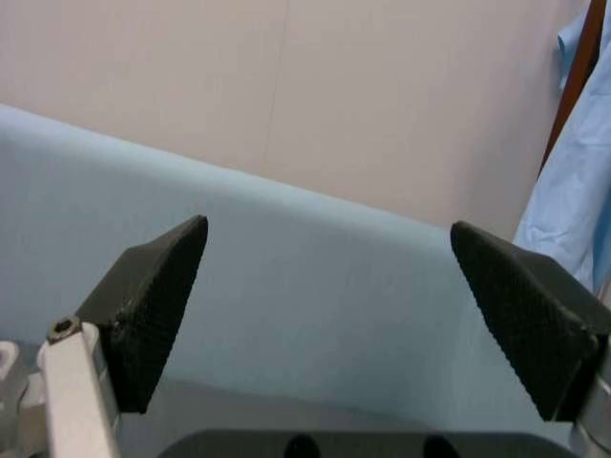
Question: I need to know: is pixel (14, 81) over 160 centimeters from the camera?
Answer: no

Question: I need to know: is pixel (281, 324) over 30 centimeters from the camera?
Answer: yes

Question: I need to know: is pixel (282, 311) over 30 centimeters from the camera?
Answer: yes

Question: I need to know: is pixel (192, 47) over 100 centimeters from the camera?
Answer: no

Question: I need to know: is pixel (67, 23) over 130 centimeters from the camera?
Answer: no

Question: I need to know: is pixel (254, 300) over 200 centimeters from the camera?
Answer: no

